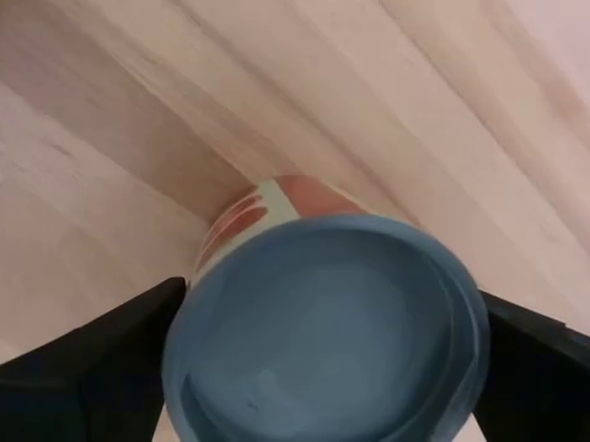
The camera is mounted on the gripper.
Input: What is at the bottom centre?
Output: A container with a bluish-grey lid
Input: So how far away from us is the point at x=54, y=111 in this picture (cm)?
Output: about 11.2 centimetres
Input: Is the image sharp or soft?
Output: Soft, slightly blurry
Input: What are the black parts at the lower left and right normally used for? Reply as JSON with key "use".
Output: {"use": "gripping objects"}
